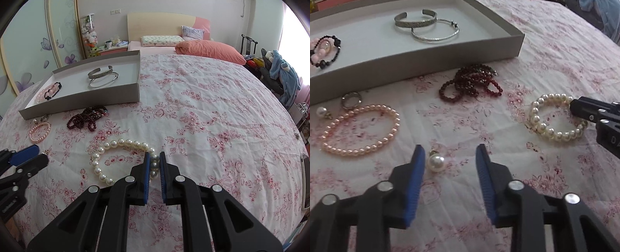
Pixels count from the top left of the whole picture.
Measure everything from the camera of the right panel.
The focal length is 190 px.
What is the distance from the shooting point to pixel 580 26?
1.307ft

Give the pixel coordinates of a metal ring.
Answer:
[352, 99]

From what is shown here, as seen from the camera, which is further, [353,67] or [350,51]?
[350,51]

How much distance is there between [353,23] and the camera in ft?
0.796

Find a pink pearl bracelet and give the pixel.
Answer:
(360, 130)

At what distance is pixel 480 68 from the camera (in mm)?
206

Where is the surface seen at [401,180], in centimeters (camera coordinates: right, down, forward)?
(-2.9, 2.6, 8.4)

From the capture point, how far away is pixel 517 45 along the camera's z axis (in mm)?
215

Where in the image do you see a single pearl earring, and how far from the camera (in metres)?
(435, 162), 0.133 metres

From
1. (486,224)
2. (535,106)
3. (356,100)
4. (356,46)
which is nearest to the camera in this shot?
(486,224)

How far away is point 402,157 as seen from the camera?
5.38 inches

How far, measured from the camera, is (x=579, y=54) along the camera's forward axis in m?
0.282

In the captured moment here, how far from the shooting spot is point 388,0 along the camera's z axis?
0.264 m

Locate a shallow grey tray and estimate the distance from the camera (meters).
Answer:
(390,63), 0.156 meters

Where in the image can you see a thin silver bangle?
(435, 35)

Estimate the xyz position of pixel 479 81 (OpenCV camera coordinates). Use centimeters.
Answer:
(1.6, -4.4, 18.9)

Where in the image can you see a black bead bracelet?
(324,52)

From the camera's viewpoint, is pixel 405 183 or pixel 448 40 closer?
pixel 405 183

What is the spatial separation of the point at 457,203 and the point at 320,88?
15.4 cm

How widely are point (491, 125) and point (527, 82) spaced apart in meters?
0.082

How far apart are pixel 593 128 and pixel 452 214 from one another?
0.581 ft

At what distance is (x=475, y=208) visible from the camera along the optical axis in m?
0.124
